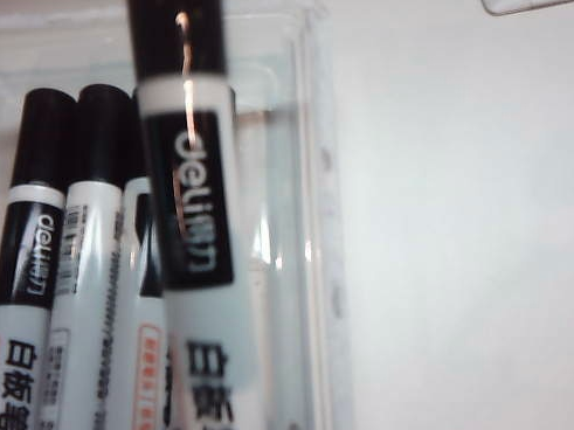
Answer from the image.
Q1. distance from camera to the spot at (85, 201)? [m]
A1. 0.138m

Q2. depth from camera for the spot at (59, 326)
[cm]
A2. 12.6cm

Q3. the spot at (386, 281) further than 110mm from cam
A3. yes

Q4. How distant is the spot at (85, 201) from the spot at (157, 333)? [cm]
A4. 4.0cm

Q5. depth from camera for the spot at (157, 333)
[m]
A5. 0.125m

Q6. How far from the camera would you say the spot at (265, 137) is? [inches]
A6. 6.4in

